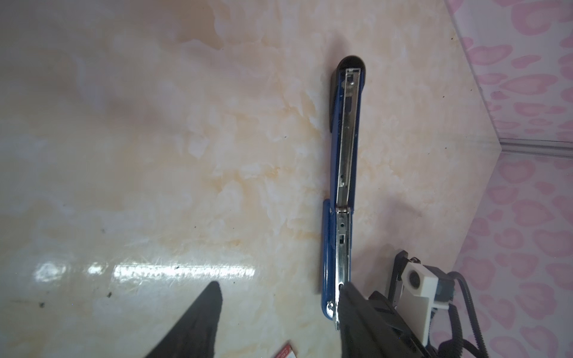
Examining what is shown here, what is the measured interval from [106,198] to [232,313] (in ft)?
0.520

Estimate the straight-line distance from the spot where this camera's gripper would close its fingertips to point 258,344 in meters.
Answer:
0.205

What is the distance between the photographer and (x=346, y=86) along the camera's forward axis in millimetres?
201

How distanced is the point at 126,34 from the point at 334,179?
7.99 inches

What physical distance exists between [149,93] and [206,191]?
0.077 metres

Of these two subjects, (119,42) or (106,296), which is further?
(106,296)

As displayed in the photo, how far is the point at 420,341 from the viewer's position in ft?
0.839

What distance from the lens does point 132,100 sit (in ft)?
0.429

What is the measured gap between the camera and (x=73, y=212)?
0.419ft

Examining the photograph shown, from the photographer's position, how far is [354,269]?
0.320m

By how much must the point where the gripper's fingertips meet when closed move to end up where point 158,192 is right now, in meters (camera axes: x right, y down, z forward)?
(-0.090, -0.041, 0.057)

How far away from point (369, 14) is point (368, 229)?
0.871ft

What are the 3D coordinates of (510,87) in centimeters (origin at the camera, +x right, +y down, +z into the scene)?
(49.8, -18.2, 43.1)

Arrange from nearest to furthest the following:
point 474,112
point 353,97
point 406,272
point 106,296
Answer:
point 106,296, point 353,97, point 406,272, point 474,112

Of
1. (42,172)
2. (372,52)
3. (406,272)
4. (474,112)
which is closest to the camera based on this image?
(42,172)

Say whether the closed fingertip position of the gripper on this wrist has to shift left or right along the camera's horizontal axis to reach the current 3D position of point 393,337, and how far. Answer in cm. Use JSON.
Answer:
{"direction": "right", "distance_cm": 3.6}

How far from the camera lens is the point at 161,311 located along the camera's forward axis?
0.172 meters

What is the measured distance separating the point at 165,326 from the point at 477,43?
0.613 m

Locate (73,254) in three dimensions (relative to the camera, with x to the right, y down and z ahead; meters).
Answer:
(-0.136, 0.047, 0.133)

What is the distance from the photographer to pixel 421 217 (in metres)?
0.413

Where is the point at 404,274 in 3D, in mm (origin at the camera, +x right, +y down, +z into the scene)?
(175, 124, 279)

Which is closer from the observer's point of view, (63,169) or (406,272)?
(63,169)

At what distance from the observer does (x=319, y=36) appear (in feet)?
0.629

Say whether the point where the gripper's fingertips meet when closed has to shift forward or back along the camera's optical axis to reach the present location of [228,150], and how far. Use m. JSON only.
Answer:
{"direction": "forward", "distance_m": 0.077}

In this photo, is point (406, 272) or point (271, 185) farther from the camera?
point (406, 272)

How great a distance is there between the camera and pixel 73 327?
0.142m

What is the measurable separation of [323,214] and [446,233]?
47.1 centimetres
